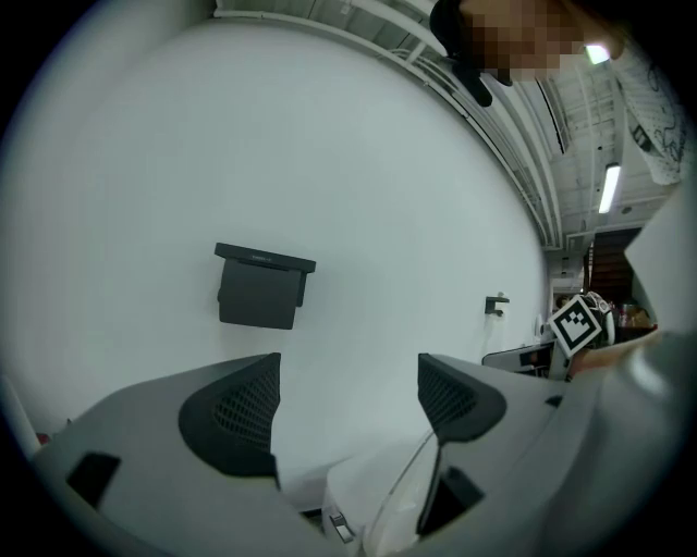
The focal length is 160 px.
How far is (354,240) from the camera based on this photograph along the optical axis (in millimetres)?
430

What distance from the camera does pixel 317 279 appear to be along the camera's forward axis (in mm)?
388

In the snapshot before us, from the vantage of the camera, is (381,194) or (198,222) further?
(381,194)

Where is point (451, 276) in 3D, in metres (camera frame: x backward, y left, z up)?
(-0.604, -0.416, 0.007)

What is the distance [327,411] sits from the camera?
14.98 inches

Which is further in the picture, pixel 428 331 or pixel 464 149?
pixel 464 149

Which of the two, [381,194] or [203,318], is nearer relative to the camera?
[203,318]

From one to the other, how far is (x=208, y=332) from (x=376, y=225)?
0.501 m

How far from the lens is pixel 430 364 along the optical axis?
72 mm

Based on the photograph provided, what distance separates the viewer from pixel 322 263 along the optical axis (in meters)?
0.394

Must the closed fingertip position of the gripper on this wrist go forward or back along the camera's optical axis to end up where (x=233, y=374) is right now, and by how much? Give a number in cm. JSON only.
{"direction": "back", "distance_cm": 5.9}

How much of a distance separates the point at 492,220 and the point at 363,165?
1008 mm

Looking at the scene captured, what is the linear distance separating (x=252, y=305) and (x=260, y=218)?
0.680 ft

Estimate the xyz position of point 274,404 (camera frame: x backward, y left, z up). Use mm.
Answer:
(-74, 41, -70)

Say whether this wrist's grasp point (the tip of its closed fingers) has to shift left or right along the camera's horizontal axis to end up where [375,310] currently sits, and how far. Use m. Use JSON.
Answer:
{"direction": "right", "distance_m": 0.066}

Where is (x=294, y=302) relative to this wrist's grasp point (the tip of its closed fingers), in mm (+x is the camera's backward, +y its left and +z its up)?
(-162, 101, 11)

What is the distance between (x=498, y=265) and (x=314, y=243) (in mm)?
1159

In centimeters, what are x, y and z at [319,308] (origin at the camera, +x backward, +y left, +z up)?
(-38.7, 7.0, -7.2)

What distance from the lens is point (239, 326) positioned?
31.2 cm

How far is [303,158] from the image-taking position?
1.233 ft

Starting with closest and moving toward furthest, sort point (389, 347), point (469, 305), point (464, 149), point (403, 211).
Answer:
point (389, 347) < point (403, 211) < point (469, 305) < point (464, 149)

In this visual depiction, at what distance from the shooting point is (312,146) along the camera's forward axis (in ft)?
1.265

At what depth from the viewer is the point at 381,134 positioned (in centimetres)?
49.2

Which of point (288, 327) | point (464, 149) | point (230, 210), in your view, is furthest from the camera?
point (464, 149)

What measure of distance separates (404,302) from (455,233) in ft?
1.396

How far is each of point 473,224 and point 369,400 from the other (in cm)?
92.6

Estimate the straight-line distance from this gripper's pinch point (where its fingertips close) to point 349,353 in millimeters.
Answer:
336
